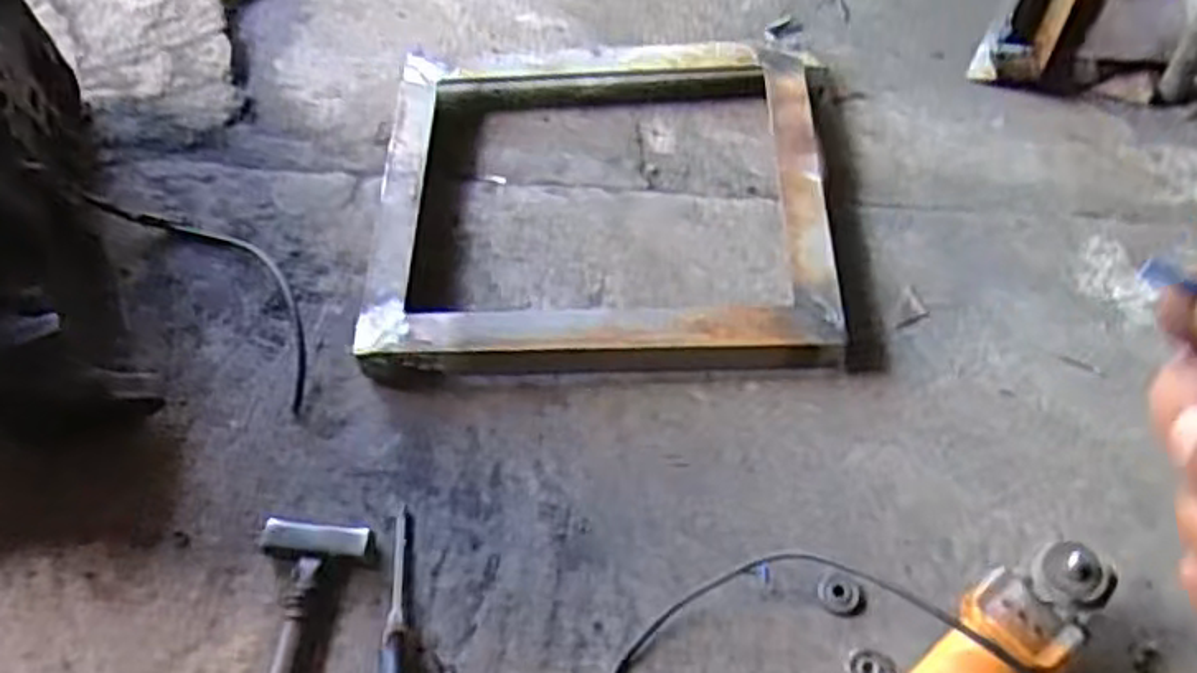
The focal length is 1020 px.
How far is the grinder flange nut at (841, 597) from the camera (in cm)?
72.8
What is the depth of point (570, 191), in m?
0.90
